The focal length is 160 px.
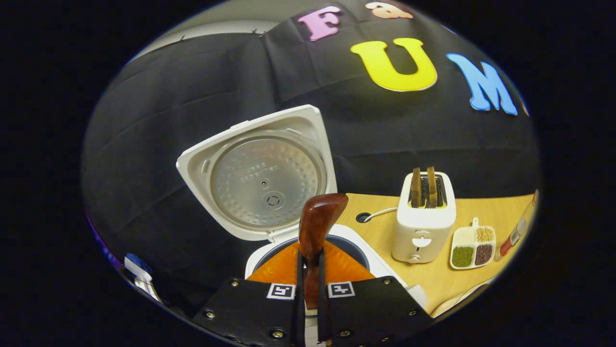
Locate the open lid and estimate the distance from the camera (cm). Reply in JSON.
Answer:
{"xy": [262, 173], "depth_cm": 24.6}

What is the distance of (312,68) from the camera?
1.994 ft

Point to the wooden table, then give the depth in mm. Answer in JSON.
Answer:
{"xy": [380, 226], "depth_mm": 433}

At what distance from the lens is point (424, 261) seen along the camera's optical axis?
23.1 cm

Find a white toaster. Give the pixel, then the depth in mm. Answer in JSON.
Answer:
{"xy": [423, 224], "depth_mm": 210}

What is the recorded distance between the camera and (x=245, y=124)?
19.6 centimetres

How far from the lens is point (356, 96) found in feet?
1.870

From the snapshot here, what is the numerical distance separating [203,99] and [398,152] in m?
1.043

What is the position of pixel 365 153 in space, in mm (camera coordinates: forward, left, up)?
(672, -258, 116)

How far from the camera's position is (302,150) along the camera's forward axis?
0.789 ft

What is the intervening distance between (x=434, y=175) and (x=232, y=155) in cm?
39.5

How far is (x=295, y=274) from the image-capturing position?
0.084m

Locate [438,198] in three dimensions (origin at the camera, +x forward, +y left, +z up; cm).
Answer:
(24.3, -27.8, -5.4)

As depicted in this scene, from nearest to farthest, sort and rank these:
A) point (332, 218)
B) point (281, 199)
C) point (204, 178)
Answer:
1. point (332, 218)
2. point (204, 178)
3. point (281, 199)

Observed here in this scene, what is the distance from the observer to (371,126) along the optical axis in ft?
1.968

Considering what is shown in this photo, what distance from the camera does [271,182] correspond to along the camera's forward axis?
0.258m

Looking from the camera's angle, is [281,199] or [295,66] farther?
[295,66]

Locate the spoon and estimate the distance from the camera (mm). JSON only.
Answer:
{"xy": [317, 221], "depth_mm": 95}

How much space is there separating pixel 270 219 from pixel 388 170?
57.5 cm

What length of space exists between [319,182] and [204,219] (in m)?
0.804

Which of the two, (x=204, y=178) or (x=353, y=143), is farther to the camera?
(x=353, y=143)

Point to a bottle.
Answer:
(517,231)
